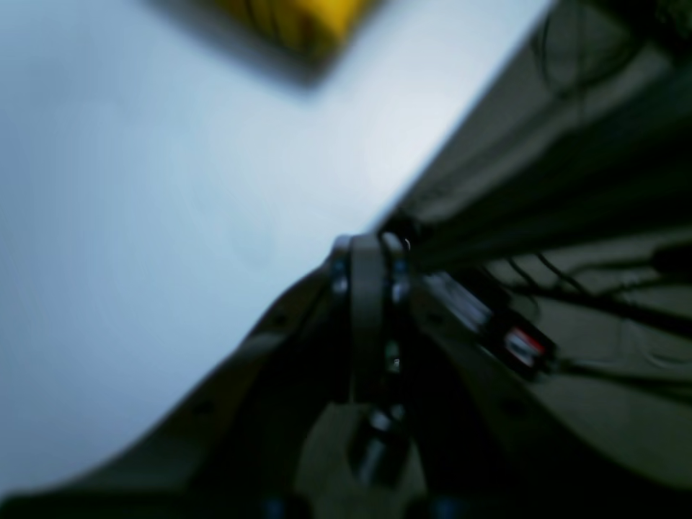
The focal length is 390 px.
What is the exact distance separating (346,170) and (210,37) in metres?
0.073

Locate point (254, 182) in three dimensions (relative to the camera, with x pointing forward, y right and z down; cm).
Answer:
(14.8, -3.4, -2.9)

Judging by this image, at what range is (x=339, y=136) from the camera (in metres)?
0.148

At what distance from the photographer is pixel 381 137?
0.147 m

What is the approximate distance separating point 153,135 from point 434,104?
0.106 m

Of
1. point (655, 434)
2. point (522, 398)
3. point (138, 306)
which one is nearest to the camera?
point (522, 398)

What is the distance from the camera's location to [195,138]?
0.148 meters

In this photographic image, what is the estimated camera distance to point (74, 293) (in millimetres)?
141

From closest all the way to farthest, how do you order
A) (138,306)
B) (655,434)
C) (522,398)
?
(522,398) → (138,306) → (655,434)

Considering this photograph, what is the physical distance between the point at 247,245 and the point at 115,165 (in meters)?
0.057

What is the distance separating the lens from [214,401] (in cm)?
6.2

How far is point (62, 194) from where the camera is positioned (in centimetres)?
14.6

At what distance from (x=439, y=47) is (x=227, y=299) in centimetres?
12.3

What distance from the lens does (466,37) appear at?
0.148 meters

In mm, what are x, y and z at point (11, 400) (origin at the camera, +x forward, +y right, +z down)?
(142, -119, 50)

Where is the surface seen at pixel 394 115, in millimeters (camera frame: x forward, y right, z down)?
(148, 19, -54)

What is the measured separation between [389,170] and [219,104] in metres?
0.069

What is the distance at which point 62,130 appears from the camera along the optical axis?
0.148m

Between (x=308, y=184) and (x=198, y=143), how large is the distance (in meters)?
0.044

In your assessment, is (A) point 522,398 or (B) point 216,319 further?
(B) point 216,319

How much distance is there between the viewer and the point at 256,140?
148 millimetres

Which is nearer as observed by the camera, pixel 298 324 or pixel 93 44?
pixel 298 324
